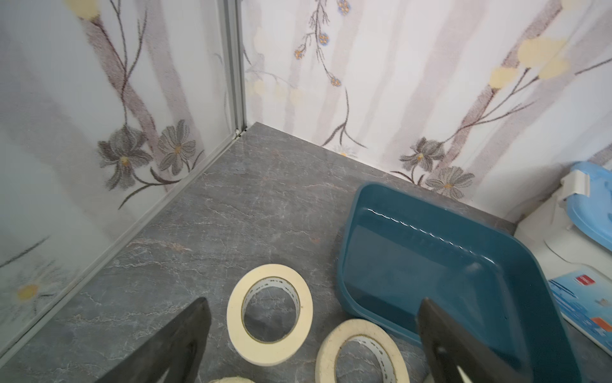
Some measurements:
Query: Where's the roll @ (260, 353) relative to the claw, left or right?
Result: left
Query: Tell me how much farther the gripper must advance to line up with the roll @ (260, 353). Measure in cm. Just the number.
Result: 8.5
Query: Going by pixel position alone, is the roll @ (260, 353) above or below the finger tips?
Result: below
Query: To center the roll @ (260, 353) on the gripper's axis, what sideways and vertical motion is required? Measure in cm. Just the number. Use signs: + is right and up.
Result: -6.2, -19.6
